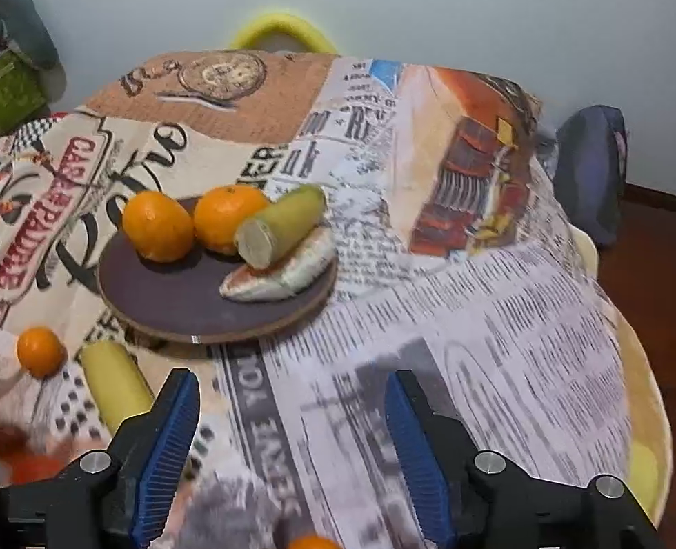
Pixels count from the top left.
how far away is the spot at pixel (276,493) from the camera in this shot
The camera is 22.1 centimetres from the spot at pixel (276,493).
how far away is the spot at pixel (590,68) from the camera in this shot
The camera is 112.4 centimetres from the spot at pixel (590,68).
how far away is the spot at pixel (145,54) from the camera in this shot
The camera is 123.8 centimetres from the spot at pixel (145,54).
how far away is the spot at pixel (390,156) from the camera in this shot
The camera is 44.3 centimetres from the spot at pixel (390,156).
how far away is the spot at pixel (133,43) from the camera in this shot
The camera is 120.6 centimetres from the spot at pixel (133,43).
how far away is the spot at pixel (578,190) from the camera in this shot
The camera is 116.9 centimetres from the spot at pixel (578,190).
